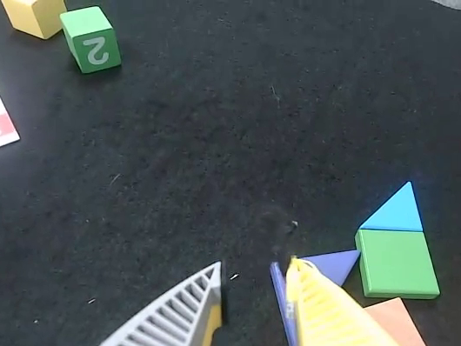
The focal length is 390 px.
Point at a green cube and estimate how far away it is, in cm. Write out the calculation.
Pixel: (91, 39)
Edge pixels: (68, 45), (114, 33)
Span in the image = √((114 − 68)² + (45 − 33)²) = 48 px
Actual span ≈ 3.0 cm
Distance = focal length × actual span ÷ span in the image = 390 × 3.0 ÷ 48 = 24.4 cm
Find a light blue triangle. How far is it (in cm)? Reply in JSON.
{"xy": [396, 214], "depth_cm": 20.9}
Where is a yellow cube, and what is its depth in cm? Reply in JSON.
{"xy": [34, 14], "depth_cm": 26.4}
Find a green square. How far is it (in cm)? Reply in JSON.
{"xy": [397, 263], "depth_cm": 19.3}
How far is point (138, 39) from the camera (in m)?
0.290
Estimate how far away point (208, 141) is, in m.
0.240
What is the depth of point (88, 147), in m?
0.231
